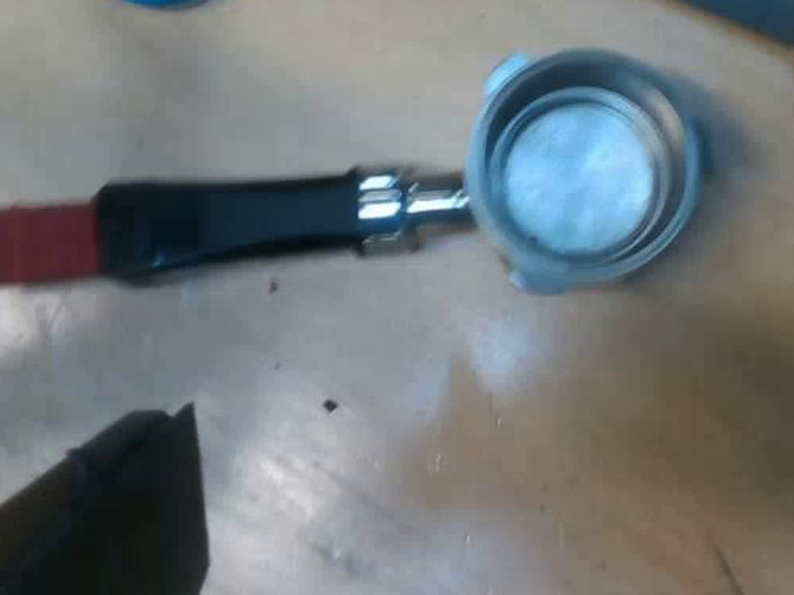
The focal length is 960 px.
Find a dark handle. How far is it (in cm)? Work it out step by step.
Pixel: (158, 227)
Opposite edges: (98, 232), (358, 217)
Span in pixels = √((358 - 98)² + (232 - 217)²) = 260 px
Physical span ≈ 7.0 cm
Distance from the camera = focal length × physical span / span in pixels = 960 × 7.0 / 260 = 25.8 cm
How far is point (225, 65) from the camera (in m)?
0.294
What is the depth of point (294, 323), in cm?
28.4
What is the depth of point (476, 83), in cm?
28.9
